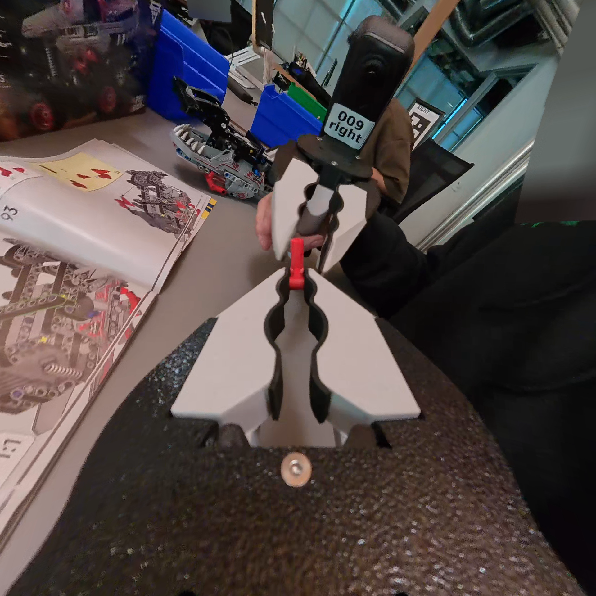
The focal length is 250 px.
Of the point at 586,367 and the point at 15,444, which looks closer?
the point at 15,444

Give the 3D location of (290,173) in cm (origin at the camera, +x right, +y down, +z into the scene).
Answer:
(-0.6, -9.4, 19.0)

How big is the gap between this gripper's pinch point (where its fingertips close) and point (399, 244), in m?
0.248

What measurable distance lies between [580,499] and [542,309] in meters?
0.139

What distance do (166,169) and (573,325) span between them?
1.469 ft

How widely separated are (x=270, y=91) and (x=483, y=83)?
5.033 meters

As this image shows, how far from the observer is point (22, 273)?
14.7 cm

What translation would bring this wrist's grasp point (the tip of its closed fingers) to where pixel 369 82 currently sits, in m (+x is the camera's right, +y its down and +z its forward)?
(0.054, -0.149, 0.037)

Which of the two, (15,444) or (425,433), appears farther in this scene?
(15,444)

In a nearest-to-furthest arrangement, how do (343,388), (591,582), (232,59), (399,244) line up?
(343,388), (591,582), (399,244), (232,59)

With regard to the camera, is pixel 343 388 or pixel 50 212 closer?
pixel 343 388

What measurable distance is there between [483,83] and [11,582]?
18.941 ft

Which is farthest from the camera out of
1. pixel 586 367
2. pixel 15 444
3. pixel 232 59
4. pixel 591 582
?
pixel 232 59

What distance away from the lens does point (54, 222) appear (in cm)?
16.9

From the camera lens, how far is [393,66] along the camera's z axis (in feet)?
0.579

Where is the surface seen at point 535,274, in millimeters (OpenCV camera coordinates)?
(227, -23, 239)

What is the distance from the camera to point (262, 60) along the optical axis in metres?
1.154

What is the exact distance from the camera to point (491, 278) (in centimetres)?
27.2

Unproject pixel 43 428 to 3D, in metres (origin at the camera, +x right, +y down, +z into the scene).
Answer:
(-0.118, 0.060, 0.116)

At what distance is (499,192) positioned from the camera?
3.119 meters

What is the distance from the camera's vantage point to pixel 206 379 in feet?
0.239

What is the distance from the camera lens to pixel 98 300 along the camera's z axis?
16.2 centimetres

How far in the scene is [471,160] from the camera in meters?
3.351

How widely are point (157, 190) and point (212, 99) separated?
12.5cm

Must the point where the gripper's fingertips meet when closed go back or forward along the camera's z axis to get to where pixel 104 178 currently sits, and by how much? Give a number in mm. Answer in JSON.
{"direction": "forward", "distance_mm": 96}

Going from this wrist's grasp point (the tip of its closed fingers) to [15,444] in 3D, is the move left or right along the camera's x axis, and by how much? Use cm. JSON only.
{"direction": "left", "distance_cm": 12.3}

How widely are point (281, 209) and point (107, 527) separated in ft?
0.526
